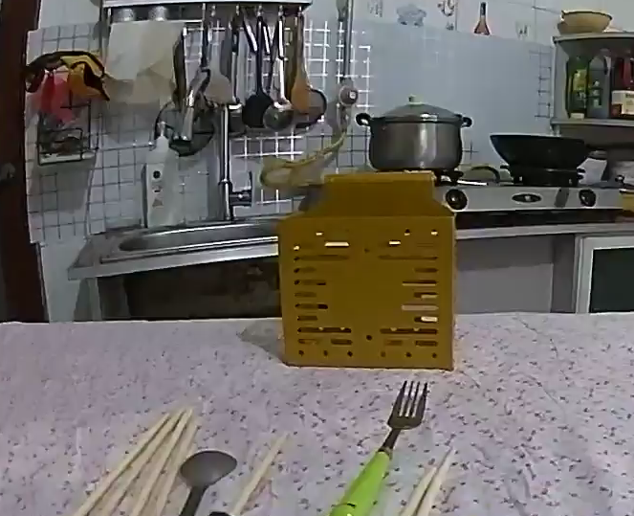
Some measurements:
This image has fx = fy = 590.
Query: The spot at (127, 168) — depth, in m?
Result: 1.63 m
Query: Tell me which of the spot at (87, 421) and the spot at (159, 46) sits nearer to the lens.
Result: the spot at (87, 421)
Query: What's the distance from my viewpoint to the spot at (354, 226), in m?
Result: 0.49 m
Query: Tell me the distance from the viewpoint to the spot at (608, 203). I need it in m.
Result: 1.50 m
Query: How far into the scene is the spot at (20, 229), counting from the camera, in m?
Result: 1.56 m
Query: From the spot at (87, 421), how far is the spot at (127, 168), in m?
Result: 1.32 m
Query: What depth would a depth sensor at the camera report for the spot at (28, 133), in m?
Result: 1.52 m
